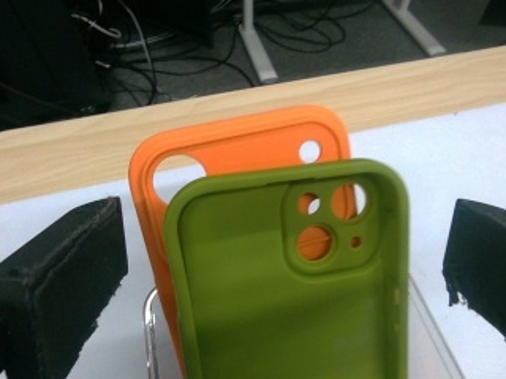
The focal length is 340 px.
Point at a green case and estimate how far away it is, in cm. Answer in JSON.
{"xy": [293, 308], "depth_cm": 11.5}
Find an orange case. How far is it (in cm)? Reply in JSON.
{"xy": [250, 142], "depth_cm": 10.8}
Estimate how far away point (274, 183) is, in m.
0.102
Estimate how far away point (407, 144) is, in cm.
26.5
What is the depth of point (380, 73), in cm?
34.9
